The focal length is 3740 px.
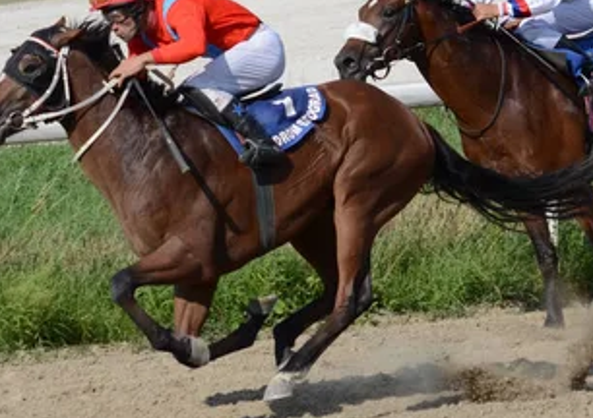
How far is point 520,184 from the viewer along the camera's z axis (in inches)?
619

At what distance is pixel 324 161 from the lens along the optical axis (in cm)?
1470

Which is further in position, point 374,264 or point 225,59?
point 374,264

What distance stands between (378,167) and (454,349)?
5.62 ft

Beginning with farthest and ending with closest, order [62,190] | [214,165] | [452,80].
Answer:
[62,190] → [452,80] → [214,165]

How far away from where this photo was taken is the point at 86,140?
46.4 feet

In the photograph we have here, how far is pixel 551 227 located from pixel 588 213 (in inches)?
56.2

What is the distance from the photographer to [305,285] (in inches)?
691

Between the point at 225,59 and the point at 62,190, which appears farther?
the point at 62,190

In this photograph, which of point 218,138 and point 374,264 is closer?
point 218,138

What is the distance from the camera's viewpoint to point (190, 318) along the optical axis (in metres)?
14.4

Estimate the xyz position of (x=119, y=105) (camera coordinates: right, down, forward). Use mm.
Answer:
(-665, -389, 14029)

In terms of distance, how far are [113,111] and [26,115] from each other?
0.41 metres

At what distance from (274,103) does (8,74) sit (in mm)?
1293

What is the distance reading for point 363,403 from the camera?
14.9m

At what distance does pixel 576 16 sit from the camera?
18.1m

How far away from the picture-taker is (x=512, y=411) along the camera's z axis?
560 inches

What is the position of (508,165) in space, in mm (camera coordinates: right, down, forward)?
(973, -200, 17107)

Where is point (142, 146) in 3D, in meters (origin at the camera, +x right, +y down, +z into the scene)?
(-0.58, -0.24, 14.08)

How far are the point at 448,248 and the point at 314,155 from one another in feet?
11.8

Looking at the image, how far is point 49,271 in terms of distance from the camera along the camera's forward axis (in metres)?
16.7

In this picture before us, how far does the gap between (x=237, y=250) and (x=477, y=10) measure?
10.4 ft

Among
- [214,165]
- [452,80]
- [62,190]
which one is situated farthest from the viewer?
[62,190]
